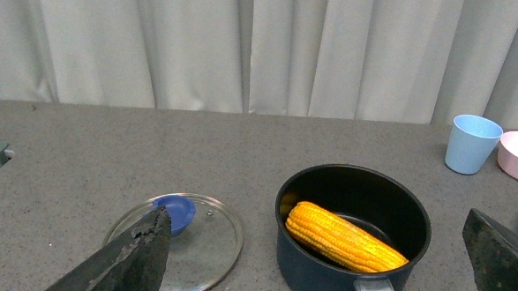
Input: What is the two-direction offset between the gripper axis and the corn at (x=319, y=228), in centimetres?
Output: The sideways and vertical offset from the gripper's axis to the corn at (x=319, y=228) is 3.1 cm to the right and 20.0 cm down.
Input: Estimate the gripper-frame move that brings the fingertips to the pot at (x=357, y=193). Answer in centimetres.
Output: The fingertips will meet the pot at (x=357, y=193) after a gripper-frame move of 9.0 cm to the right, 20.9 cm down and 29.7 cm forward.
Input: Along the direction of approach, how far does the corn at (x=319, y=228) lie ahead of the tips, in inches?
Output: Approx. 8.6 in.
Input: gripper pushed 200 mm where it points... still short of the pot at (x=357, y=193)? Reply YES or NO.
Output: YES
